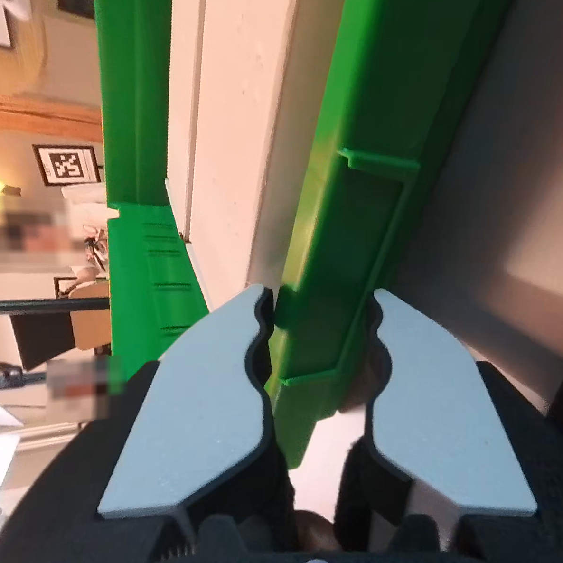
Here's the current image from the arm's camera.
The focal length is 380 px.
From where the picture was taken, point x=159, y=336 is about 25.1 cm away.
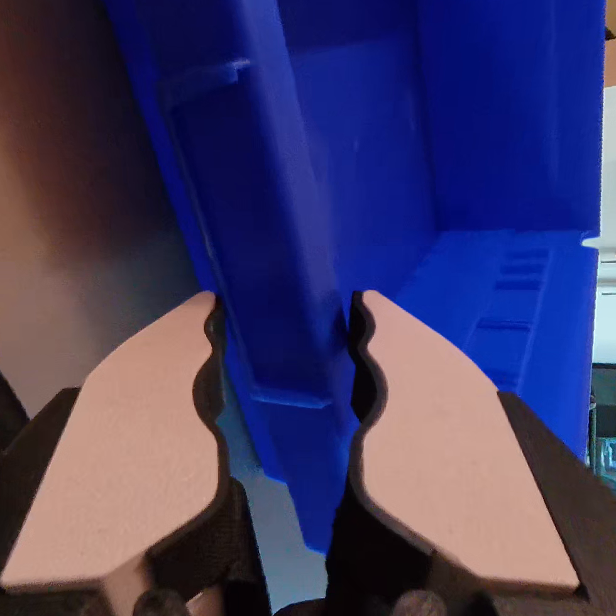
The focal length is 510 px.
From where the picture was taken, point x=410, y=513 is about 7.0 cm away.
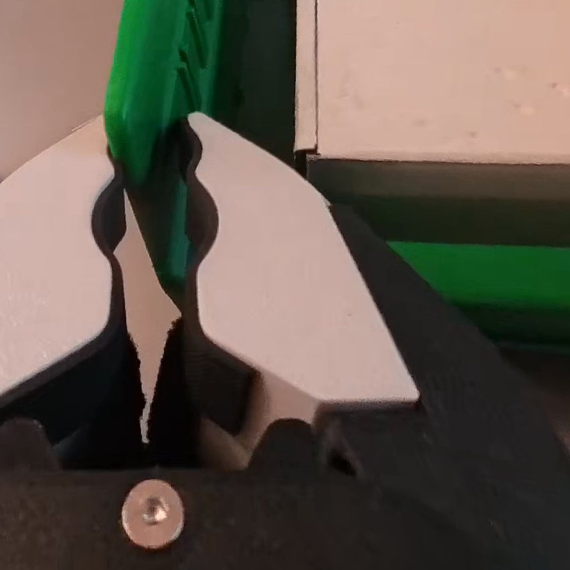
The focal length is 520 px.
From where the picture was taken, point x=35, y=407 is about 6.4 cm away.
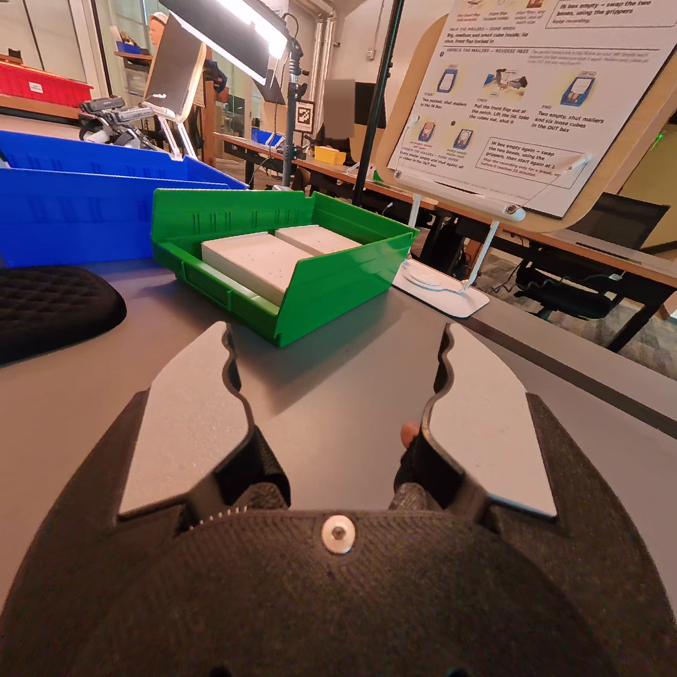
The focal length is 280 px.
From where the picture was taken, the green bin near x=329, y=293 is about 30.8 cm away.
